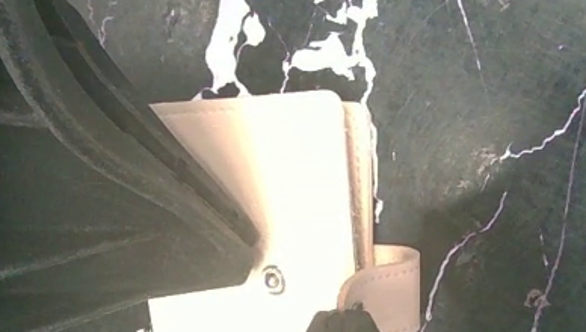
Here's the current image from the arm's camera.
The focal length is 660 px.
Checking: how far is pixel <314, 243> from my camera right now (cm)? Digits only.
17.9

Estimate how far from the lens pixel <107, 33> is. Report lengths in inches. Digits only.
8.6

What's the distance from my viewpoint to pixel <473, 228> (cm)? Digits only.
17.1

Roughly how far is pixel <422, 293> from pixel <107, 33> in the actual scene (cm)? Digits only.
12.7

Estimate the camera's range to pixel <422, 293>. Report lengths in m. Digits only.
0.181

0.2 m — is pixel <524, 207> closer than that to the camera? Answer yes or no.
yes

